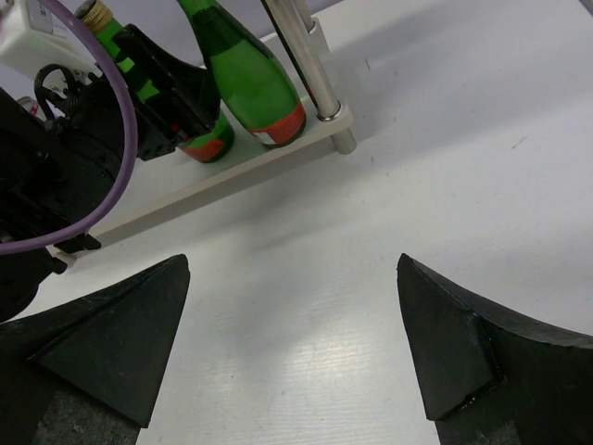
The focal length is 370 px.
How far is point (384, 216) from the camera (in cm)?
38.8
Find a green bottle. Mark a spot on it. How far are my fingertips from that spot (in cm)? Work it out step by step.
Where the fingertips would meet: pixel (290, 266), depth ≈ 14.9 cm
Green bottle: pixel (258, 92), depth ≈ 33.6 cm
Forward = object depth - fingertip depth = 33.6 - 14.9 = 18.7 cm
Right of the fingertips ≈ -3.7 cm
Down from the fingertips ≈ -13.7 cm
Total distance = sqrt(forward^2 + right^2 + down^2) = sqrt(18.7^2 + (-3.7)^2 + (-13.7)^2) = 23.5 cm
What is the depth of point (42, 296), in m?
0.543
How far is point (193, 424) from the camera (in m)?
0.368
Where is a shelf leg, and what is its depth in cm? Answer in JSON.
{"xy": [287, 20], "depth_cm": 29.5}
